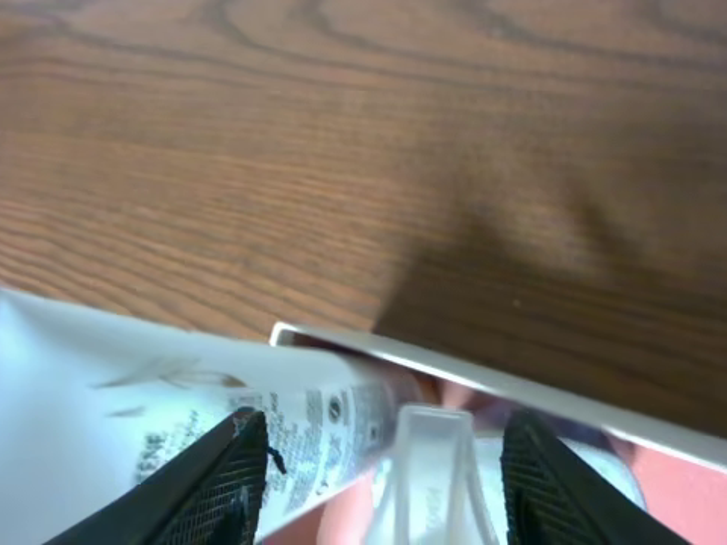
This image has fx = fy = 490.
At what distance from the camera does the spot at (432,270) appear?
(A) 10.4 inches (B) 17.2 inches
A
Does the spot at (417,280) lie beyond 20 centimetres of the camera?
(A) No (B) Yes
B
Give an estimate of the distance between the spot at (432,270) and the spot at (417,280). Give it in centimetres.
1.0 centimetres
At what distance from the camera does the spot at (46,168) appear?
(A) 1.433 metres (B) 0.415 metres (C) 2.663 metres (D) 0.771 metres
B
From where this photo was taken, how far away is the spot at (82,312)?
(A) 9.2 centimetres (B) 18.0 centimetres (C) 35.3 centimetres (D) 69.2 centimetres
A
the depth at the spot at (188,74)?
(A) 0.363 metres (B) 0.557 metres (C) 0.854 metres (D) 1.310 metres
A
